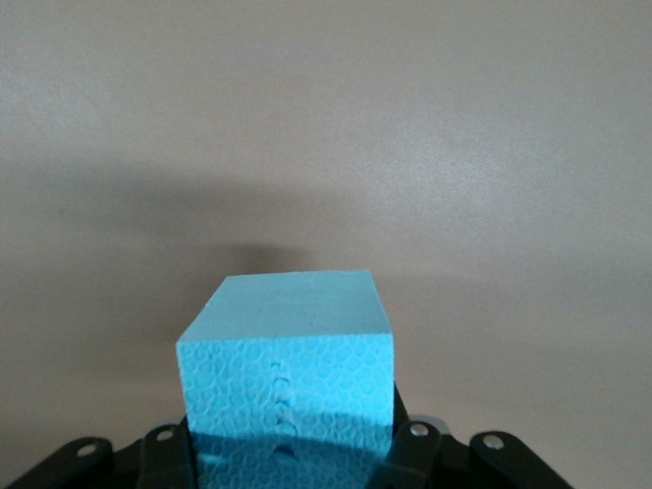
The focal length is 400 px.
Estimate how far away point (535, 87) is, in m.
0.239
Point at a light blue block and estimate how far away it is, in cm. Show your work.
Pixel: (286, 356)
Endpoints: (181, 379), (393, 379)
Apparent span = 393 - 181 = 212 px
Actual span ≈ 5.8 cm
Distance from the camera = focal length × actual span / apparent span = 400 × 5.8 / 212 = 10.9 cm
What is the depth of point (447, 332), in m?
0.265
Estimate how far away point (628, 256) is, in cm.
25.8
